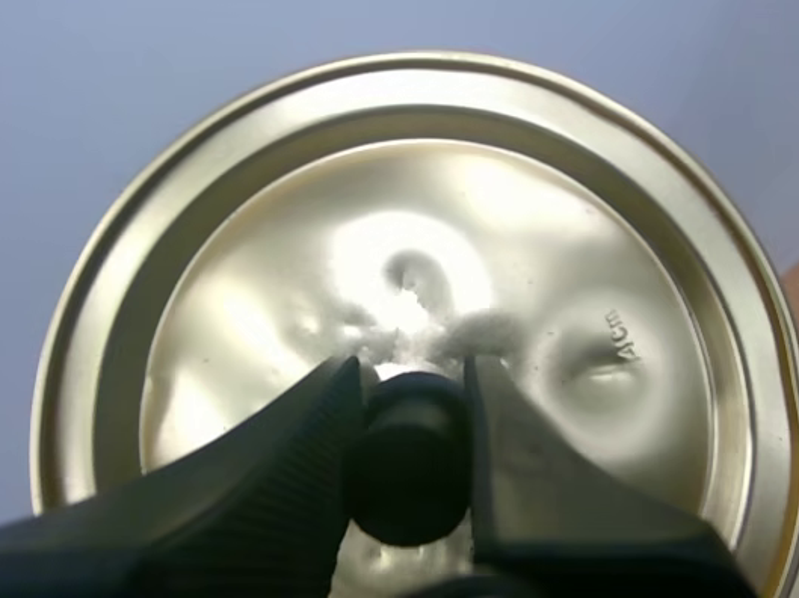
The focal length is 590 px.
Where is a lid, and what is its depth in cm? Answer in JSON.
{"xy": [402, 212], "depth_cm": 14.9}
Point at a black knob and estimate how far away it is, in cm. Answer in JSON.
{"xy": [410, 462], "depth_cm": 10.4}
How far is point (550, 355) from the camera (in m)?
0.15
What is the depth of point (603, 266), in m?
0.15
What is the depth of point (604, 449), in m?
0.14
